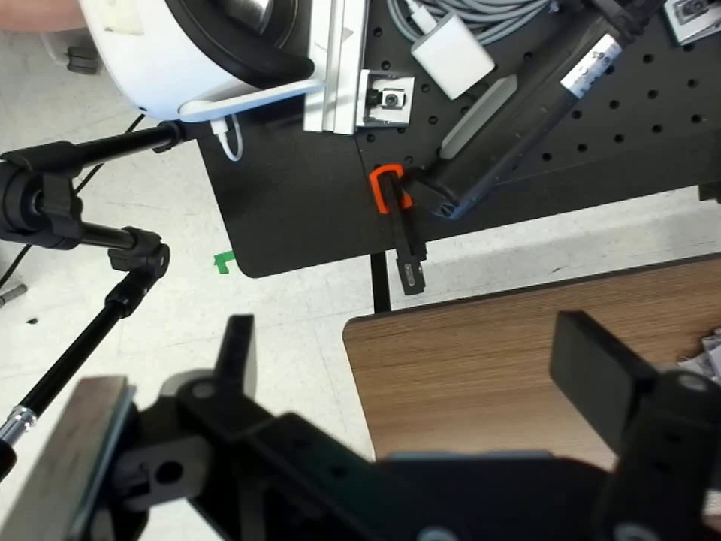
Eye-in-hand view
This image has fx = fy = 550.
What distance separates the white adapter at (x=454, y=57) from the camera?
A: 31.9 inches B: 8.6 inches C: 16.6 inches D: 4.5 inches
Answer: C: 16.6 inches
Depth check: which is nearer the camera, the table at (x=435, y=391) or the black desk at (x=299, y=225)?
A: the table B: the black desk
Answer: B: the black desk
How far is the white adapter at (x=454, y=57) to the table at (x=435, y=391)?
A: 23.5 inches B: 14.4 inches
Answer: B: 14.4 inches
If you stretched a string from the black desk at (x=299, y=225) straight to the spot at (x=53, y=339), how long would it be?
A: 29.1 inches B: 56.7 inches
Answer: B: 56.7 inches
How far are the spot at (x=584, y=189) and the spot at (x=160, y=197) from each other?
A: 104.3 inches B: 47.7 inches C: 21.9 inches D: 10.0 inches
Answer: B: 47.7 inches
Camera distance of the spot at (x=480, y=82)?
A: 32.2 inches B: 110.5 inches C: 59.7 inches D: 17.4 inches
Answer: D: 17.4 inches
